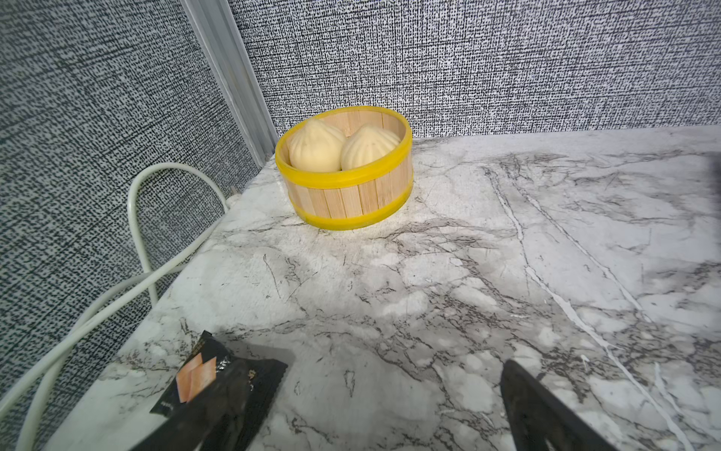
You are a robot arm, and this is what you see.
Operator: Given the yellow-banded steamer basket @ <342, 195> and the small black packet @ <198, 375>, return the one farther from the camera.
Robot: the yellow-banded steamer basket
Operator: Farther one, the spot at <582, 245> or the spot at <248, 192>?
Robot: the spot at <248, 192>
Operator: depth of the spot at <113, 334>
Robot: 25.1 centimeters
